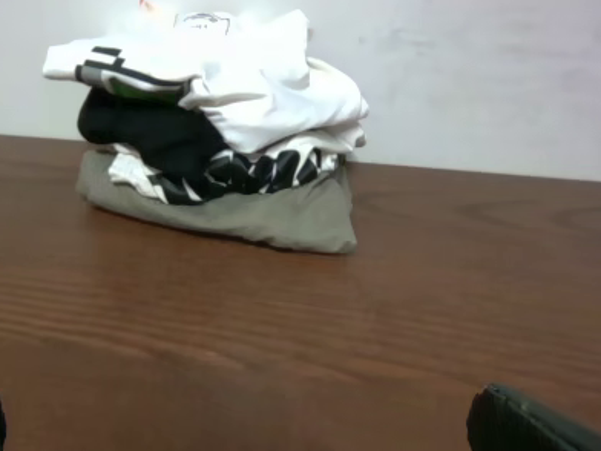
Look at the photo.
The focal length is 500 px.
**Is the point at (25, 37) nearer the camera than the point at (174, 218), or is it the reverse?**
Between the point at (25, 37) and the point at (174, 218), the one closer to the camera is the point at (174, 218).

**Is the point at (518, 329) nearer the camera than the point at (6, 43), or is it the reverse?**
Between the point at (518, 329) and the point at (6, 43), the one closer to the camera is the point at (518, 329).

**Is the point at (123, 186) nearer the camera than the point at (583, 445), or is it the reverse?**
Between the point at (123, 186) and the point at (583, 445), the one closer to the camera is the point at (583, 445).

**How far into the scene is the point at (408, 238), counting from the camera? In centimeters, please.**
The z-distance from the camera to the point at (408, 238) is 47.7 cm.

**What's the 3D distance the point at (174, 218) to the point at (518, 329)? In centimeters, please.**
The distance separating the point at (174, 218) and the point at (518, 329) is roughly 28.7 cm.

